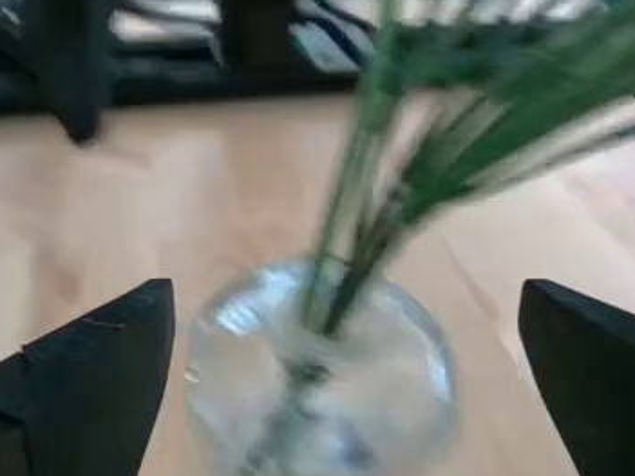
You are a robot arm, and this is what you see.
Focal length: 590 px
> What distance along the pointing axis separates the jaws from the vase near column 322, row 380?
The vase near column 322, row 380 is 0.020 m ahead.
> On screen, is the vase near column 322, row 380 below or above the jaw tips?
The vase near column 322, row 380 appears below the jaw tips in the image.
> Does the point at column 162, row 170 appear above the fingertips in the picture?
Yes.
